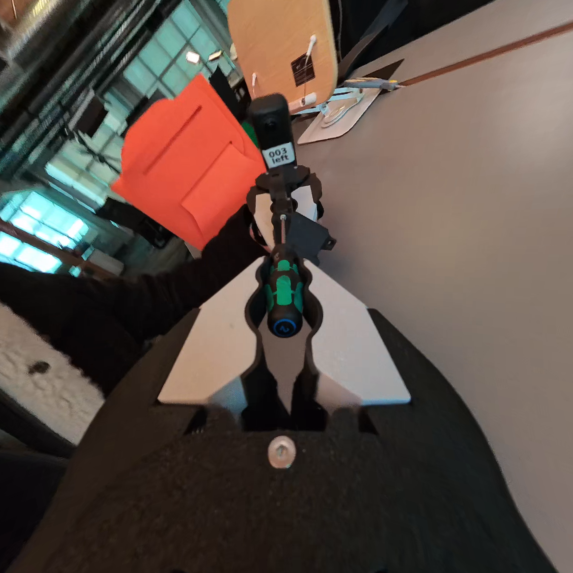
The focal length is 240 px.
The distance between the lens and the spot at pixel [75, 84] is 4291 mm.
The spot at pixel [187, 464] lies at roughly 48 mm from the camera.
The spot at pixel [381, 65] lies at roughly 616 mm from the camera.
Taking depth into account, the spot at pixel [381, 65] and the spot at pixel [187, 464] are 869 mm apart.
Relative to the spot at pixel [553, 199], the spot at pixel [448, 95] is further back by 171 mm.
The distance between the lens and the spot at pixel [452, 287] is 235 mm.
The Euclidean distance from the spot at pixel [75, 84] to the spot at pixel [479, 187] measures 6643 mm.
